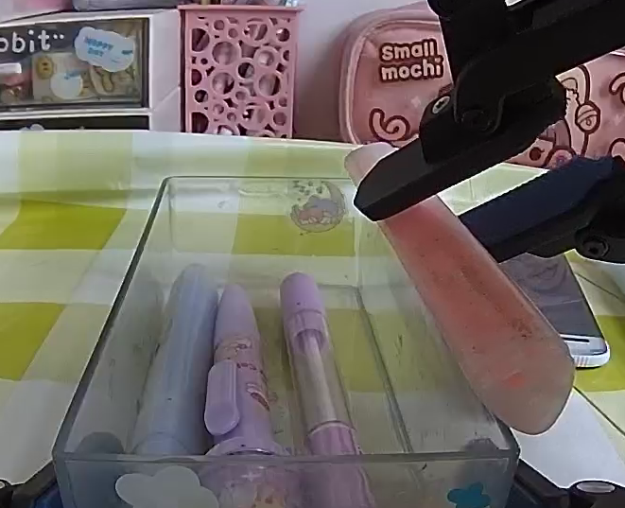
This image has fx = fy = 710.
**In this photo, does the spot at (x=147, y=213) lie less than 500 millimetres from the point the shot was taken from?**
Yes.

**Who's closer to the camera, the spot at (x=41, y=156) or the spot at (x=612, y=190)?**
The spot at (x=612, y=190).

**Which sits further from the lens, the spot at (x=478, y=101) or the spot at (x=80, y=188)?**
The spot at (x=80, y=188).

